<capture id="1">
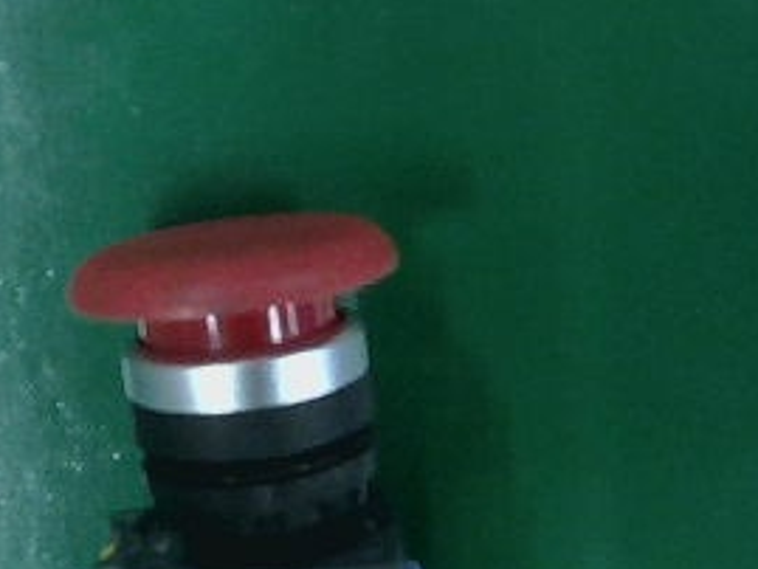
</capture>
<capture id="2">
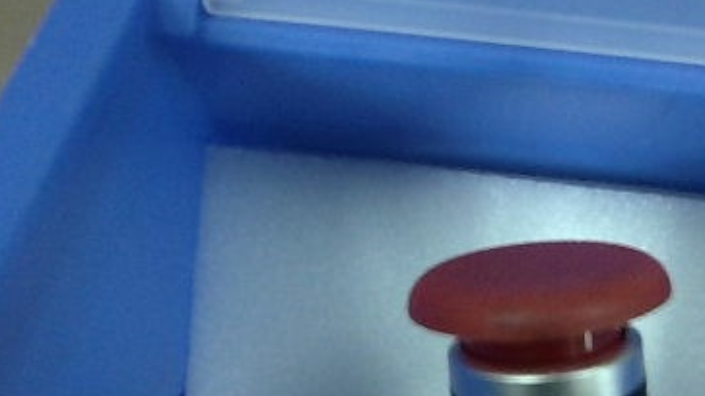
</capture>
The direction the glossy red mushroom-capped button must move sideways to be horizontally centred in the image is left.
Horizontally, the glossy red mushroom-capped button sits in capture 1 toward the left.
